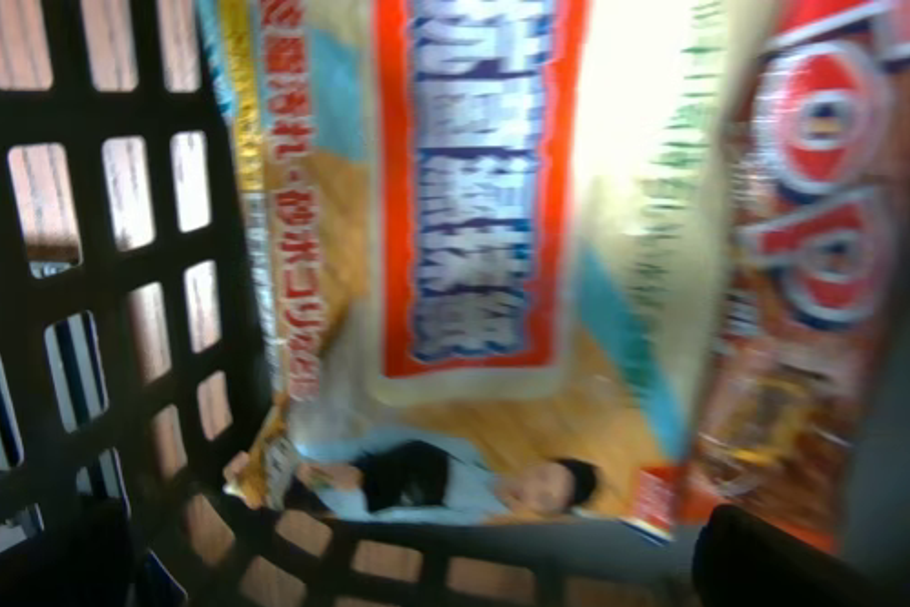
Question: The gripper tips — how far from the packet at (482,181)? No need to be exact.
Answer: ~7cm

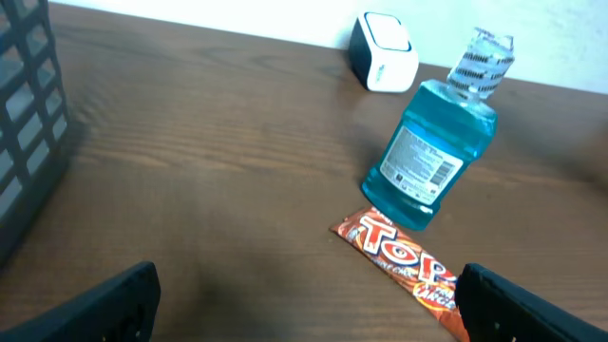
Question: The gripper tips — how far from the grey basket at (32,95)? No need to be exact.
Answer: ~22cm

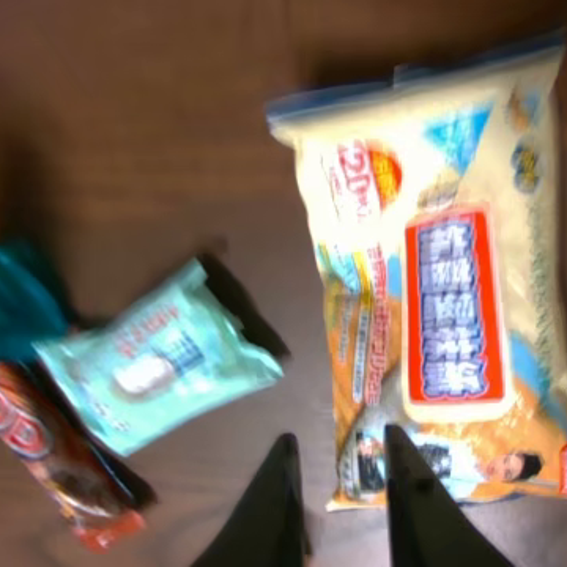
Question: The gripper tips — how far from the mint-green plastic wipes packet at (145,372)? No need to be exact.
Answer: ~21cm

